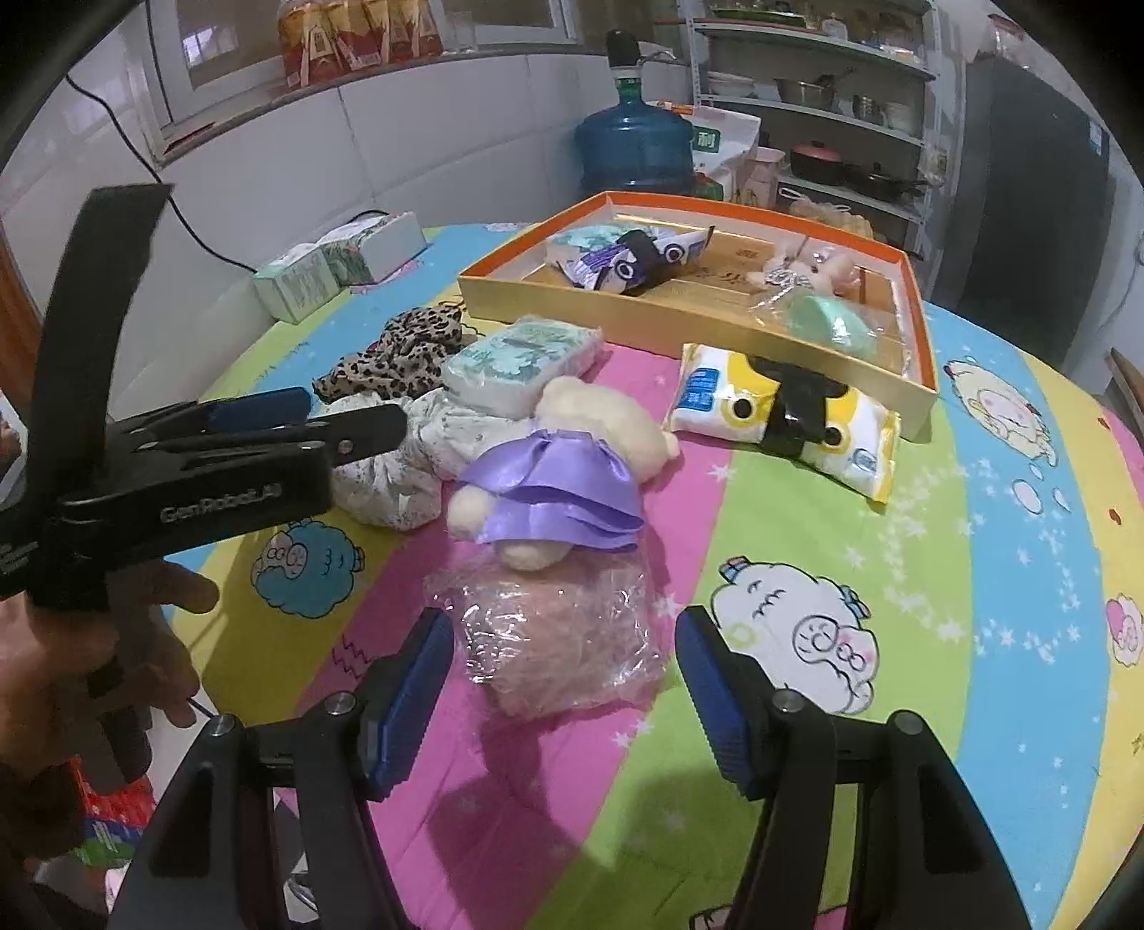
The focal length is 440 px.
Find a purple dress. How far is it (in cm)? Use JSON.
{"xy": [562, 486], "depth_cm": 12.1}
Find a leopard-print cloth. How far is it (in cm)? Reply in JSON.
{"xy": [415, 343], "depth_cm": 23.4}
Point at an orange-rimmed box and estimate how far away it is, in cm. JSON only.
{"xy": [510, 285], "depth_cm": 24.6}
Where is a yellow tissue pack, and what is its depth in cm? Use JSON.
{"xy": [792, 411], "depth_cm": 15.9}
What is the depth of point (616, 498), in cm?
12.6
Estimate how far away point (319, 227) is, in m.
0.410
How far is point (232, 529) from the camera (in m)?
0.088
